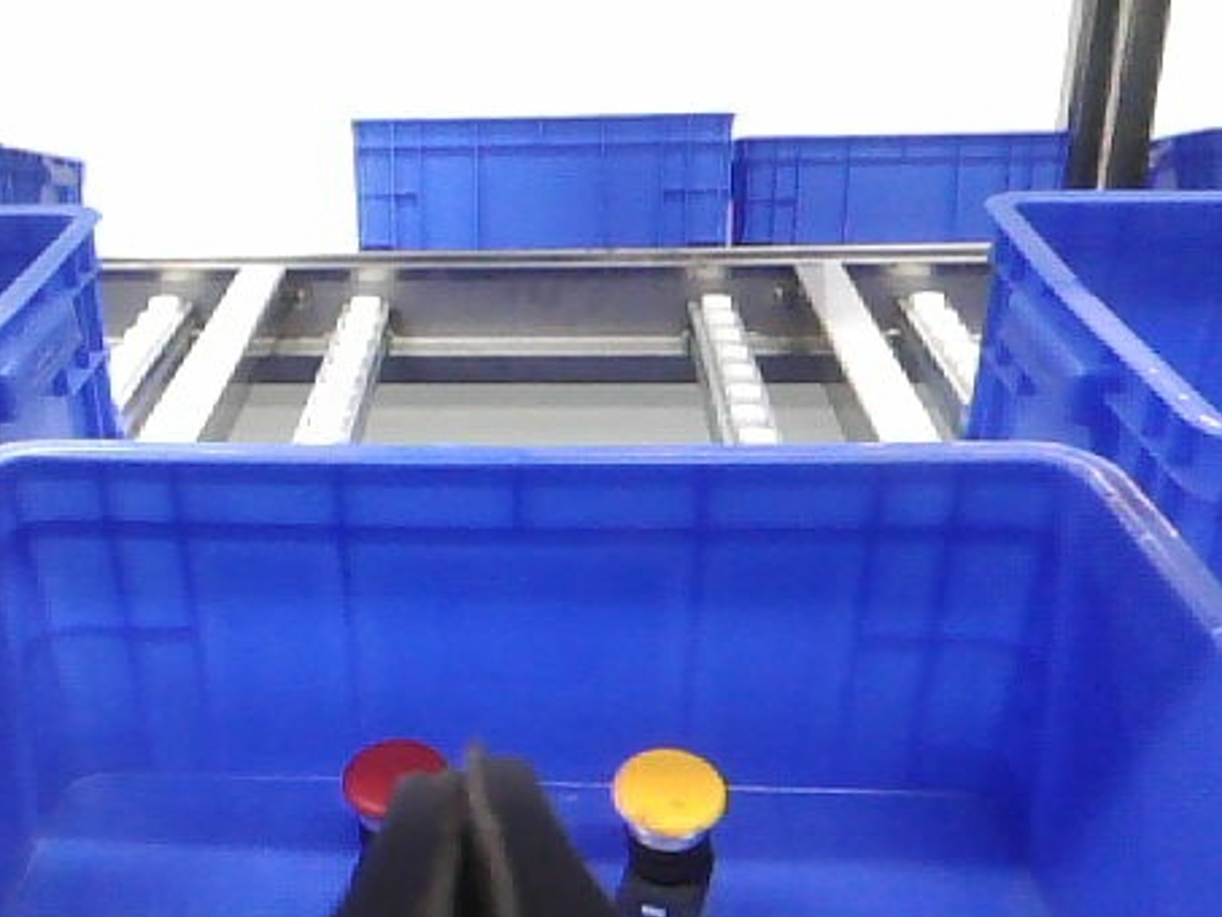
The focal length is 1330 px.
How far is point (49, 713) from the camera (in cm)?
56.1
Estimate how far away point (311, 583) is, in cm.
53.3
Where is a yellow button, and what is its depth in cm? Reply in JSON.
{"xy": [673, 796], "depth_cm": 45.9}
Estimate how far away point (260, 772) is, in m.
0.582
